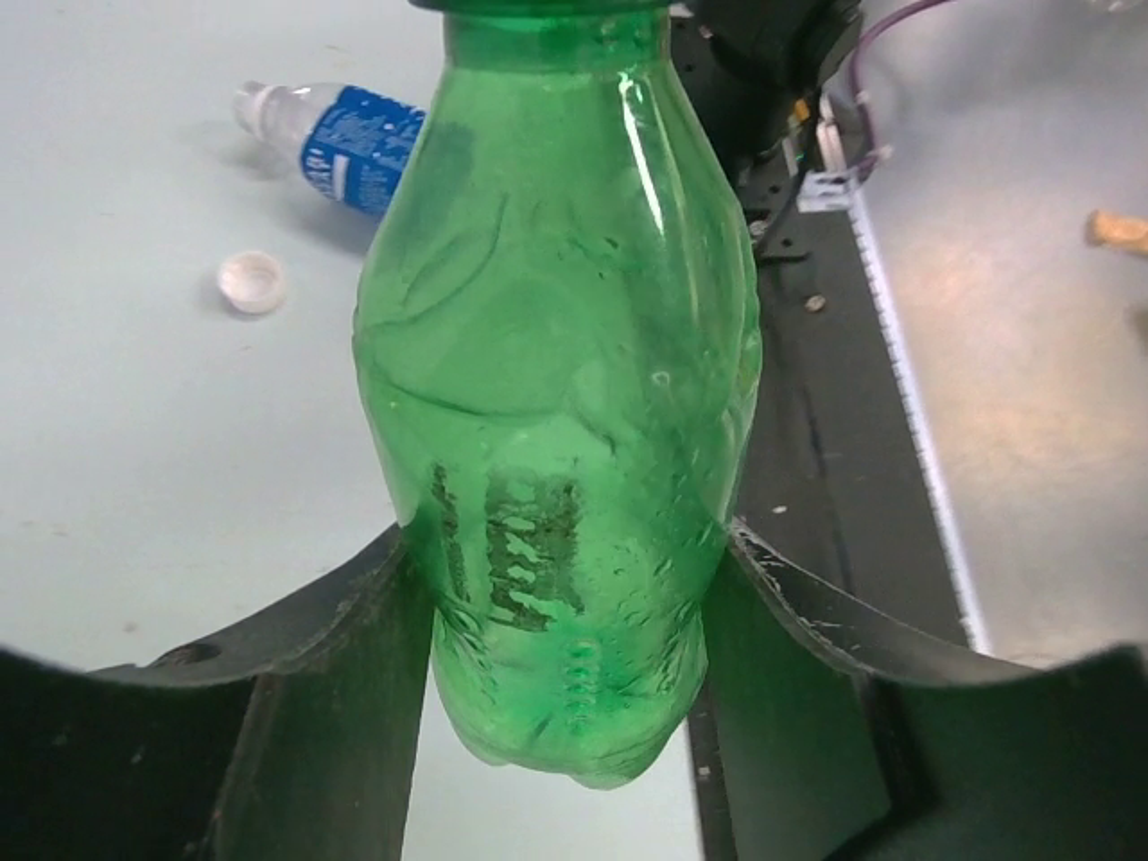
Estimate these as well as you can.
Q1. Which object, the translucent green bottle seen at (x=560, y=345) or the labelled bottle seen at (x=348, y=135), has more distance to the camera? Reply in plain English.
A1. the labelled bottle

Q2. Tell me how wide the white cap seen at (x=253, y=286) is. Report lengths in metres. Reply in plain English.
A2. Looks like 0.033 meters.

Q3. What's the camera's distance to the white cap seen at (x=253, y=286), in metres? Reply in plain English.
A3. The white cap seen at (x=253, y=286) sits about 0.370 meters away.

